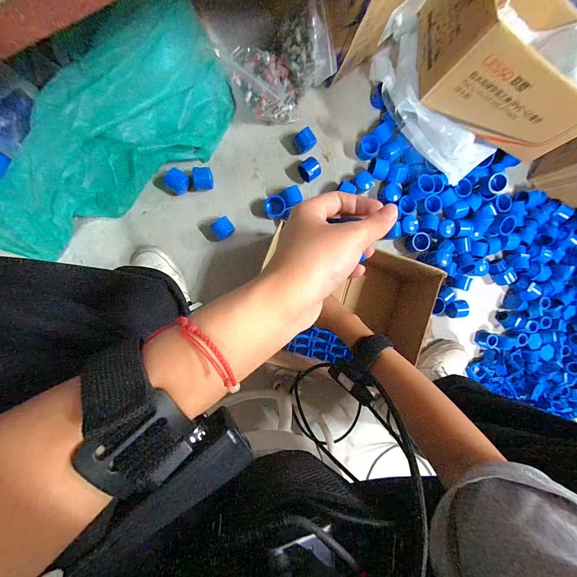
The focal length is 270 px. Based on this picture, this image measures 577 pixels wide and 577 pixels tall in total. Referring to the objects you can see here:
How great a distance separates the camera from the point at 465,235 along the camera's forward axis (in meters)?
0.56

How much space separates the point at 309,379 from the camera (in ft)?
1.87

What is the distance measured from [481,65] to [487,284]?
42.1cm

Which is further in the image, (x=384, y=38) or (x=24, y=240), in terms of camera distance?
(x=384, y=38)

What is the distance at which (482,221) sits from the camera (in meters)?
0.56

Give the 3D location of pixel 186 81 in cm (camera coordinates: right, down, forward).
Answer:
(-15.7, -31.8, 41.0)

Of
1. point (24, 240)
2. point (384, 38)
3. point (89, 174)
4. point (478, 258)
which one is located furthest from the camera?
point (478, 258)

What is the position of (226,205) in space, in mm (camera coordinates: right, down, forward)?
(-118, -159, 507)

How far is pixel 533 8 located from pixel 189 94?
0.61 meters

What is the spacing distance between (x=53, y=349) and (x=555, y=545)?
371 mm

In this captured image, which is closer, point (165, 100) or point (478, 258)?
point (165, 100)

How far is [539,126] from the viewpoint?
0.45 metres

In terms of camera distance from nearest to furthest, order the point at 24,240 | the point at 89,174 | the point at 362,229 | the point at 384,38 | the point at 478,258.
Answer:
1. the point at 362,229
2. the point at 89,174
3. the point at 24,240
4. the point at 384,38
5. the point at 478,258

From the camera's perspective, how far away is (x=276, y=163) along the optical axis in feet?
1.70

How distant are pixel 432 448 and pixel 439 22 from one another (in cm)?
60.8

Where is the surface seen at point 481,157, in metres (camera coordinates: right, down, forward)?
(0.368, -0.250, 0.508)

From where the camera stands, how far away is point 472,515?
20.9 cm

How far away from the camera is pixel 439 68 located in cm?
40.9

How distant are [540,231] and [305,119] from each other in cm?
56.4

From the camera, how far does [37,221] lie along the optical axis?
1.318ft

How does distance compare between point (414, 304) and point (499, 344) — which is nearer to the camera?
point (414, 304)

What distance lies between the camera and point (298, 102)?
0.50 meters

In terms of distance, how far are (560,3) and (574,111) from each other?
0.666 feet
